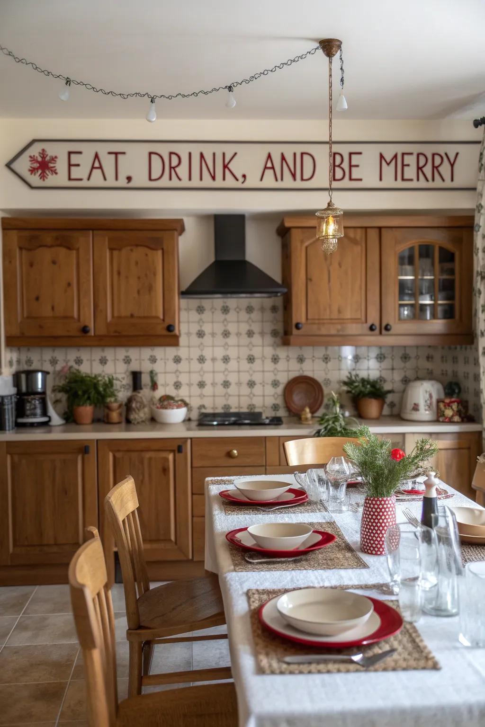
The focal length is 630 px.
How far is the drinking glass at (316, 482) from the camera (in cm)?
223.4
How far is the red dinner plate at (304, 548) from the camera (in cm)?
174.9
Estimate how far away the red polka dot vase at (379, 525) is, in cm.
171.1
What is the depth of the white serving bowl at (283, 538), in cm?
177.5
